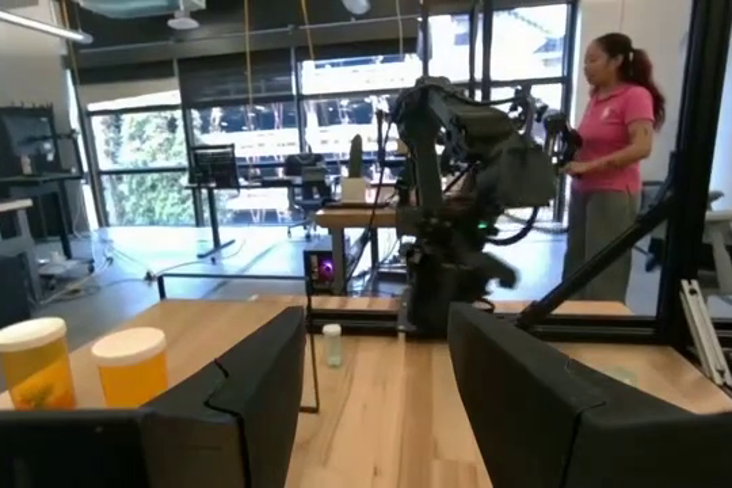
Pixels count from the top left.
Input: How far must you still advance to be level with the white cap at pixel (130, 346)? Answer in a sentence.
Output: The forward distance from the fingertips along the approach axis to the white cap at pixel (130, 346) is 5.8 inches.
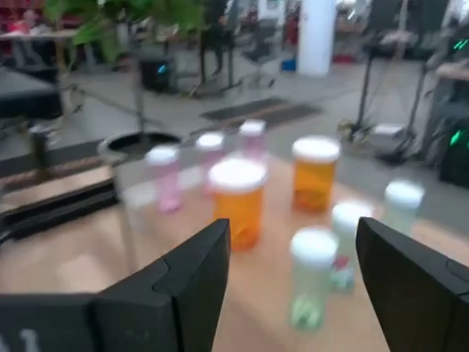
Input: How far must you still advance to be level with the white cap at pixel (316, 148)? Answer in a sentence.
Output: The forward distance from the fingertips along the approach axis to the white cap at pixel (316, 148) is 7.9 inches.
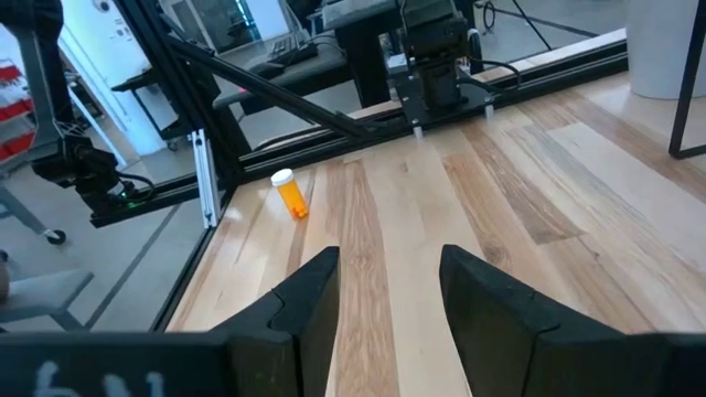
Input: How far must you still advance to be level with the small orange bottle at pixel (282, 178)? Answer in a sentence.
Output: The forward distance from the fingertips along the approach axis to the small orange bottle at pixel (282, 178) is 12.2 inches.
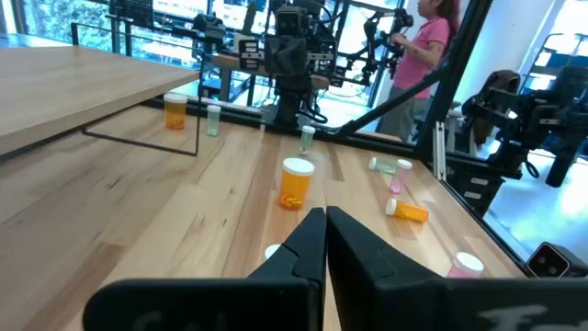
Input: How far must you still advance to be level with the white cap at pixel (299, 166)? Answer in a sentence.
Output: The forward distance from the fingertips along the approach axis to the white cap at pixel (299, 166) is 11.7 inches.
